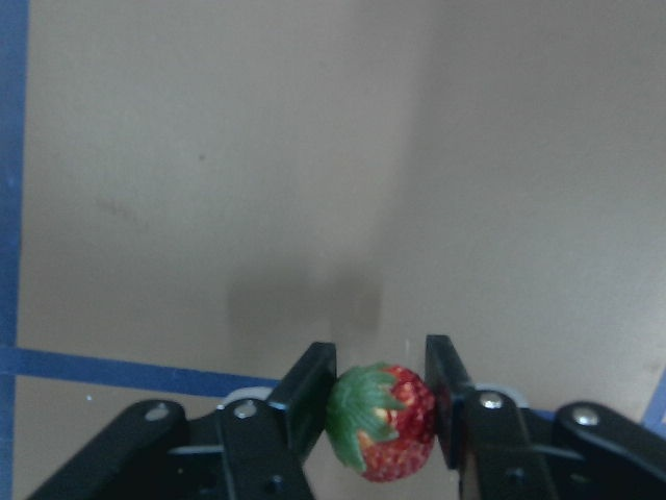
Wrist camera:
[request] Which lies at the greater depth: the spot at pixel <592, 472> or the spot at pixel <405, 234>?
[reply] spot at pixel <405, 234>
[request] Which is the closer of the two, the spot at pixel <574, 456> or the spot at pixel <315, 122>?
[reply] spot at pixel <574, 456>
[request] Need depth of the spot at pixel <257, 338> from the camera. Give it in centimetres. No need to be exact. Number only.
[reply] 16
[request] I need to know: is the spot at pixel <263, 311> over 10 centimeters from the camera?
[reply] yes
[request] The spot at pixel <313, 345>: more than 9 centimeters from the lens or not?
[reply] yes
[request] Could you tell me how far apart the spot at pixel <263, 311> and the spot at pixel <315, 122> really are, in centimetres? No need to be exact. Number only.
[reply] 6
